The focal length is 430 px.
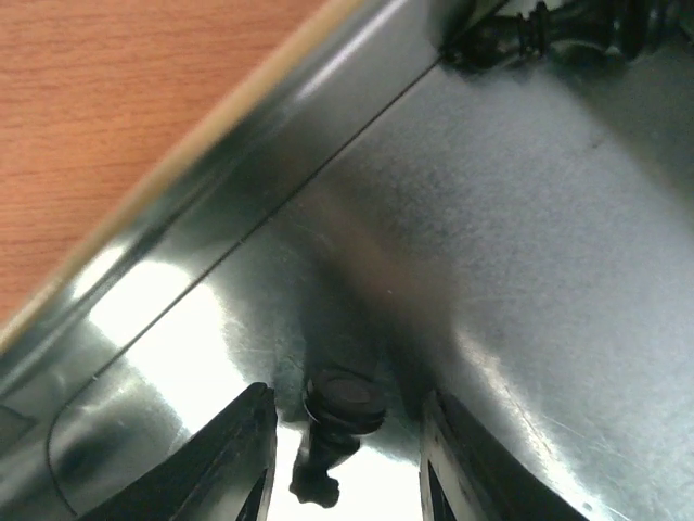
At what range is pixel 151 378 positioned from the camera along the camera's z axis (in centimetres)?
11.0

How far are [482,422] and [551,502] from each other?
4.8 centimetres

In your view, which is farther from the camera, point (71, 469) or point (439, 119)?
point (71, 469)

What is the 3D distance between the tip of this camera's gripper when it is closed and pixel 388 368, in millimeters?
12

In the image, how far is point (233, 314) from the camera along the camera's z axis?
10.5cm

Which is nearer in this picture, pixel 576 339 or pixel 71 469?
pixel 576 339

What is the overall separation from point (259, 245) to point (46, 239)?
0.061 meters

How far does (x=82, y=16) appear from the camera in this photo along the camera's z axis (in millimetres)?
106

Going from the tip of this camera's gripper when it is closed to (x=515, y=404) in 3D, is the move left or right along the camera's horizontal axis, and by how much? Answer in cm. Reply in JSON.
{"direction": "right", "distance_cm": 3.7}

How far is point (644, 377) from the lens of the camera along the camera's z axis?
0.092 meters

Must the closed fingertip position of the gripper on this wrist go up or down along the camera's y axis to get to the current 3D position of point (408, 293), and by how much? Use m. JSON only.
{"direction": "up", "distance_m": 0.024}

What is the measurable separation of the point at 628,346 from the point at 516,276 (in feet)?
0.093

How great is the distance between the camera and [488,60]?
84mm

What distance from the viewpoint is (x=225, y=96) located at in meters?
0.102

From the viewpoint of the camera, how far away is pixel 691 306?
0.089 meters

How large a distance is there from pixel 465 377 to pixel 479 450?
1.41 inches

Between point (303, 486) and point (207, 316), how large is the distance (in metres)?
0.048

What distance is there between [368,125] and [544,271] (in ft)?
0.167

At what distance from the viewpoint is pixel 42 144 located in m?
0.110

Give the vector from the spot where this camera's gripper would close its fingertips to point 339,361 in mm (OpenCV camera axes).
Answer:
(-3, -8, 6)

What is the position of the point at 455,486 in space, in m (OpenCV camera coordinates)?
(0.017, 0.034, 0.064)

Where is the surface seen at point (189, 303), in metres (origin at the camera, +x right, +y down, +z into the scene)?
(-0.039, 0.011, 0.106)

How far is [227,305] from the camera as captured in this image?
10.5cm

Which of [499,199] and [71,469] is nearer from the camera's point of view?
[499,199]

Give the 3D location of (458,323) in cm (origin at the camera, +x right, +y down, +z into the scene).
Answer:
(2.6, 1.5, 9.7)
